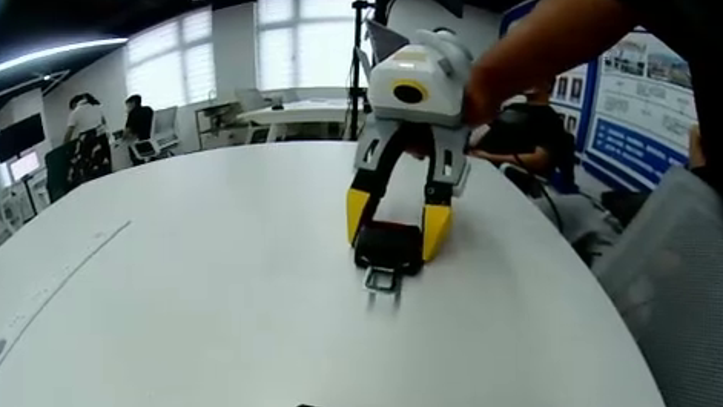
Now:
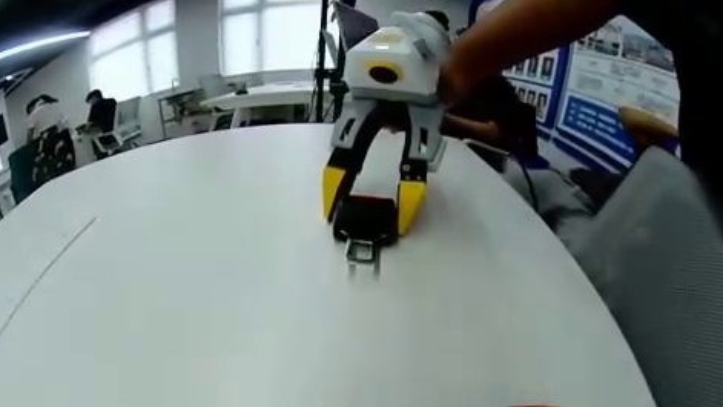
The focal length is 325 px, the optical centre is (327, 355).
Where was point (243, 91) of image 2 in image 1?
[279, 106]
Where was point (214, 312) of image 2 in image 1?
[240, 317]
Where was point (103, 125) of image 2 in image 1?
[140, 132]
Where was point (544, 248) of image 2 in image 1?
[568, 270]
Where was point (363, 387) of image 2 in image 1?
[379, 396]
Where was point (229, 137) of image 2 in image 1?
[261, 151]
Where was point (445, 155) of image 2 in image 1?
[470, 178]
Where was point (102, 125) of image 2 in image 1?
[139, 132]
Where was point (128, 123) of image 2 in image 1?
[164, 132]
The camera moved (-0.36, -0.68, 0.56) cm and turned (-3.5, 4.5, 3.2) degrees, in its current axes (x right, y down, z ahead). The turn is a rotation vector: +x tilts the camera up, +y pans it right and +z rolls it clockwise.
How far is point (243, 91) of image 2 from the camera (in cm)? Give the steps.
Match in image 1: (279, 106)
Lens distortion: too large to triangulate
Estimated depth ≈ 140.4 cm
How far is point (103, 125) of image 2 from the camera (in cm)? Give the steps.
Match in image 1: (140, 132)
Lens distortion: too large to triangulate
Estimated depth ≈ 216.2 cm
